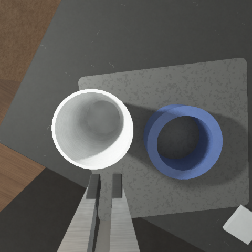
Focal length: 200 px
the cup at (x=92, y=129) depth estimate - 30.9cm
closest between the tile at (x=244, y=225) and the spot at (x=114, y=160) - the spot at (x=114, y=160)
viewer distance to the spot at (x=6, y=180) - 116.2cm
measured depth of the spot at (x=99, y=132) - 31.0cm
